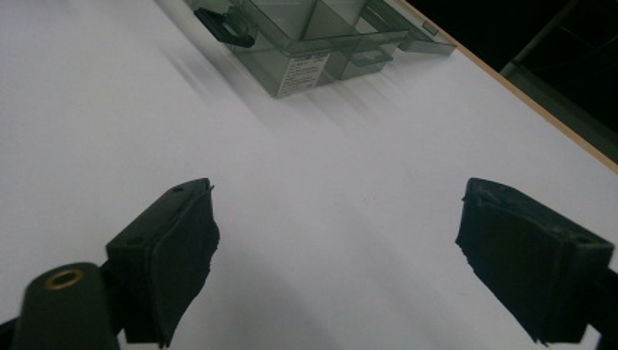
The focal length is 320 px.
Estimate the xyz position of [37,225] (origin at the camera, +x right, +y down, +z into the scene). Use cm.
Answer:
(-9.6, 1.8, 11.2)

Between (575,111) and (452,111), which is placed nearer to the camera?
(452,111)

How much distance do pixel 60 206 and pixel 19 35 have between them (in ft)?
0.351

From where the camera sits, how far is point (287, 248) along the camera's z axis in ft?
0.466

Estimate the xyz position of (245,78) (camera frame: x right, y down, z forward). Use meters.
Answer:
(-0.041, -0.063, 0.206)

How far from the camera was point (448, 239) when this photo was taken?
0.183m

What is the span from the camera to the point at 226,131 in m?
0.171

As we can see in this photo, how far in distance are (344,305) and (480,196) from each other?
0.078 m

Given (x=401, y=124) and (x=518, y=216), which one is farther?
(x=401, y=124)

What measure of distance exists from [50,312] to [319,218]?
11.9 centimetres

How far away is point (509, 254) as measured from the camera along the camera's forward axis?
0.074 meters

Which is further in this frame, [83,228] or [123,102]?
[123,102]

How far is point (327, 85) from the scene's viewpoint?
23.4cm

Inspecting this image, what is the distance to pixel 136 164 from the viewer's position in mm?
140

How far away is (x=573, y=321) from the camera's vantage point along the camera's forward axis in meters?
0.065

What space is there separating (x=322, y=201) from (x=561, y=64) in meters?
1.645

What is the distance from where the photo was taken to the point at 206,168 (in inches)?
5.99

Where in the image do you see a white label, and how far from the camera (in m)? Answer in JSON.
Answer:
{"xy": [302, 70], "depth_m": 0.196}
